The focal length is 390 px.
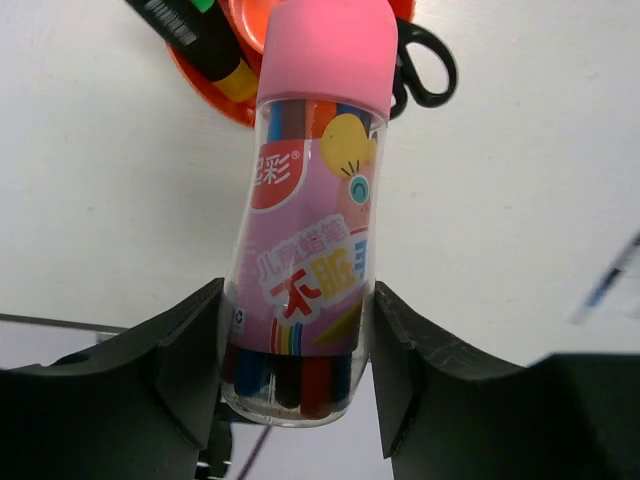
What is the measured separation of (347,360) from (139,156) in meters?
0.302

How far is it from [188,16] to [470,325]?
0.423 meters

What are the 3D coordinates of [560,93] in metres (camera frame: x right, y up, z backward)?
(0.225, 0.136, -0.352)

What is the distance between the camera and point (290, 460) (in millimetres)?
544

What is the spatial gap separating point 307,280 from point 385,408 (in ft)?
0.135

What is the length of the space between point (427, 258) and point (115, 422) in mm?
386

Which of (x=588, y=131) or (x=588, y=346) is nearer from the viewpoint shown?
(x=588, y=131)

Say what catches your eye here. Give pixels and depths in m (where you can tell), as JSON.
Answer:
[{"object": "clear pink-capped tube", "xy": [310, 230]}, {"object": "cup stand black-handled scissors", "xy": [428, 68], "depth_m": 0.333}, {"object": "black highlighter", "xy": [195, 35], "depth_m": 0.220}]

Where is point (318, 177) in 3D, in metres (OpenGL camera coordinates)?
(0.002, 0.018, -0.109)

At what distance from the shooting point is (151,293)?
0.408m

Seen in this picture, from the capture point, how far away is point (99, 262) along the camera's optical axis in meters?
0.386

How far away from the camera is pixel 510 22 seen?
0.322m

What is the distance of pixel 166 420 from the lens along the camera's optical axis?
0.086m

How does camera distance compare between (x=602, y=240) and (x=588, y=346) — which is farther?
(x=588, y=346)

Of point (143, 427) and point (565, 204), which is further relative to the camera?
point (565, 204)

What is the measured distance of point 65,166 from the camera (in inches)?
13.47

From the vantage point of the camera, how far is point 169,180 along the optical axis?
1.169 ft

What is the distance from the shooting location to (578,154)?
1.246ft
